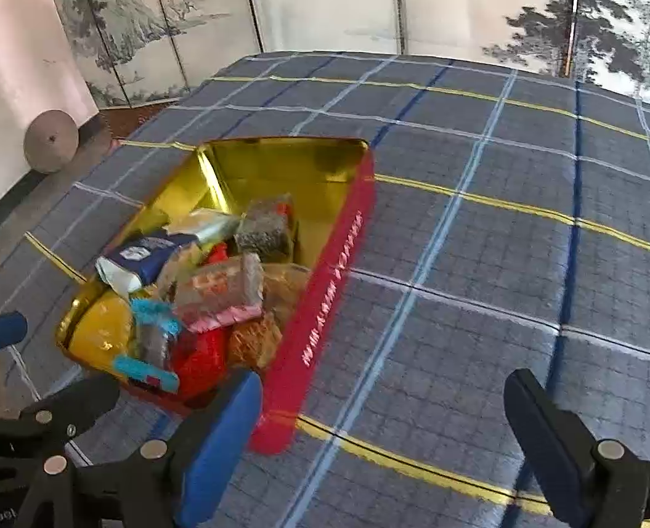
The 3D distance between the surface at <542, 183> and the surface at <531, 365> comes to 183 mm.
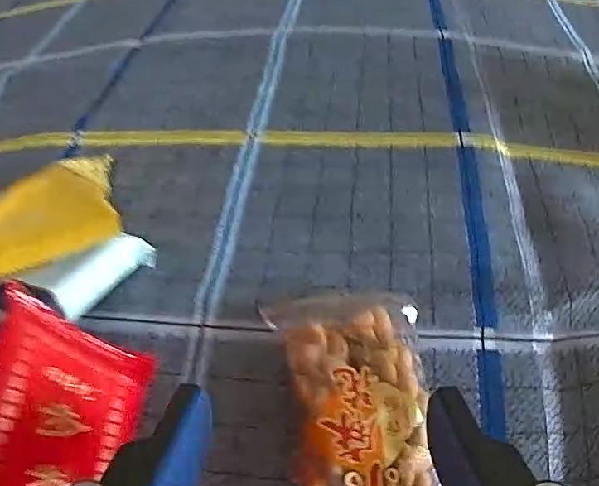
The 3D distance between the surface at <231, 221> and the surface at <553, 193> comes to 147 mm.
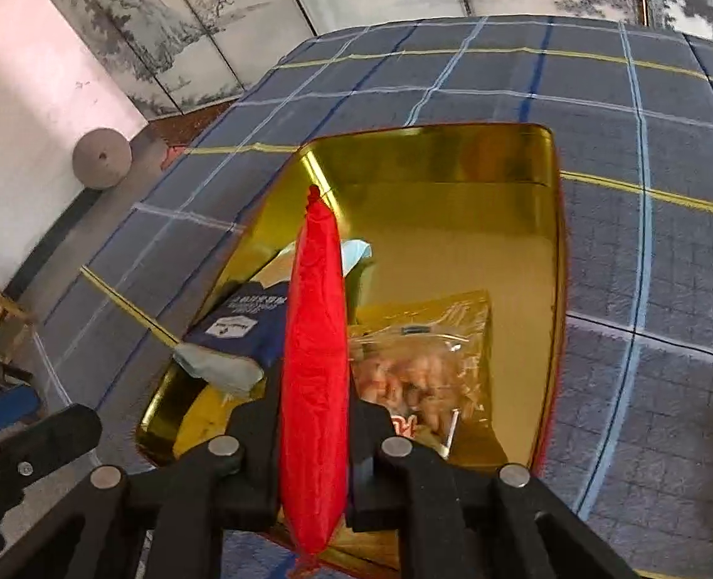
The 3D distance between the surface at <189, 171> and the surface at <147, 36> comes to 1459 mm.
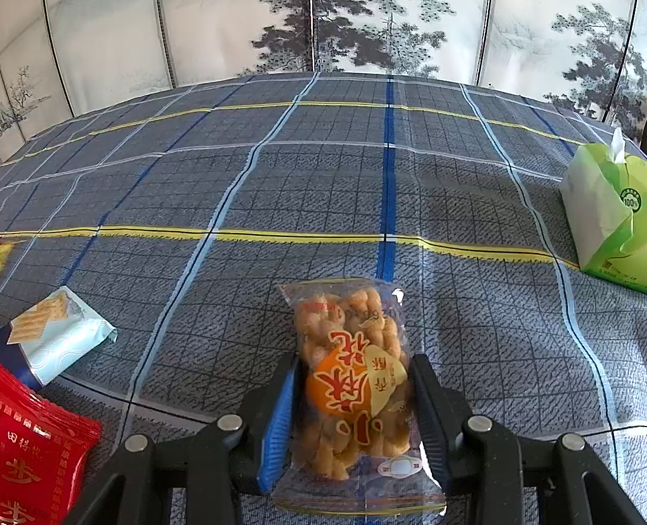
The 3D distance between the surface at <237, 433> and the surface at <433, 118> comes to 319 mm.
